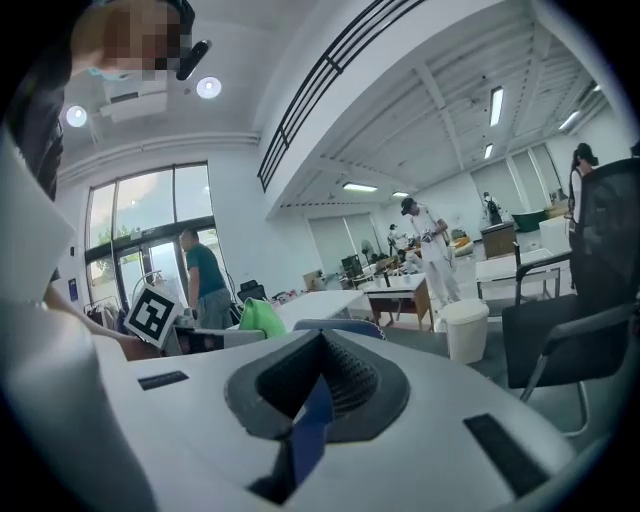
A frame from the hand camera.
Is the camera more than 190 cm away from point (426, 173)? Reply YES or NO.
YES
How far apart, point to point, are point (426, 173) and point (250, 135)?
542 cm
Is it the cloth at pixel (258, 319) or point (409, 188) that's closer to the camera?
The cloth at pixel (258, 319)
